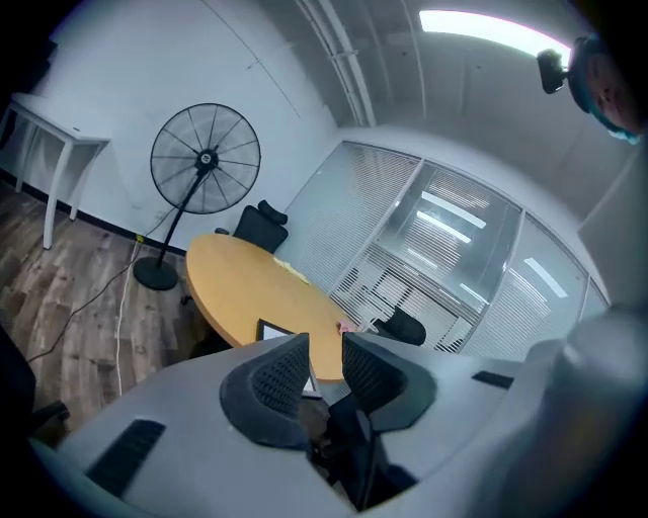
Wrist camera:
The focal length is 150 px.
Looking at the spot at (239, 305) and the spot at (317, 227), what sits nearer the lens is the spot at (239, 305).
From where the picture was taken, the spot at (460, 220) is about 1.01 m away.
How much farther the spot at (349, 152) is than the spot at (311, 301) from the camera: 0.84 m.
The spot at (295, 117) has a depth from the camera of 1.40 m.
